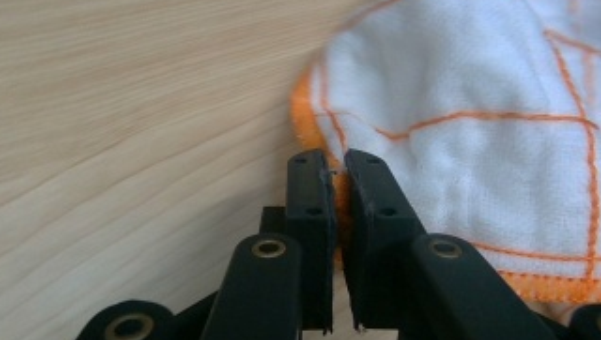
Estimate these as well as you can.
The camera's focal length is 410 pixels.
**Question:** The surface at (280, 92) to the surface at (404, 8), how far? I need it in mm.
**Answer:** 65 mm

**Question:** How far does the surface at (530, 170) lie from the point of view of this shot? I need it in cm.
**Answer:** 13.8 cm

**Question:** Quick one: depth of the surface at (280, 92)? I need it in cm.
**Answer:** 15.9 cm

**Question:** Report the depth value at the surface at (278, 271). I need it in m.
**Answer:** 0.067 m

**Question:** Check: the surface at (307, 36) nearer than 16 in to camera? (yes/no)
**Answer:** yes

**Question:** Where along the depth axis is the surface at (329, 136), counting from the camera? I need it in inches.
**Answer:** 5.2 in

